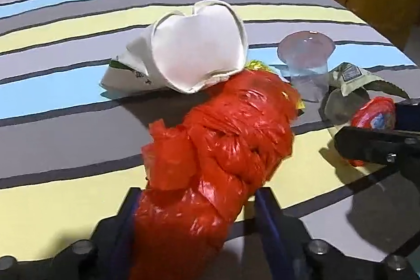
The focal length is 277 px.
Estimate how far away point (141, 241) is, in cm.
9.6
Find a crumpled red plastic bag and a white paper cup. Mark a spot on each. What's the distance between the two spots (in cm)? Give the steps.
Crumpled red plastic bag: pixel (210, 172), depth ≈ 10.5 cm
White paper cup: pixel (200, 52), depth ≈ 12.4 cm
Difference across the image ≈ 5.1 cm
Depth difference = 12.4 - 10.5 = 1.9 cm
Distance = √(difference across the image² + depth difference²) = √(5.1² + 1.9²) = 5.4 cm
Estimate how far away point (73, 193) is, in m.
0.131
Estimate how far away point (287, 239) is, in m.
0.081
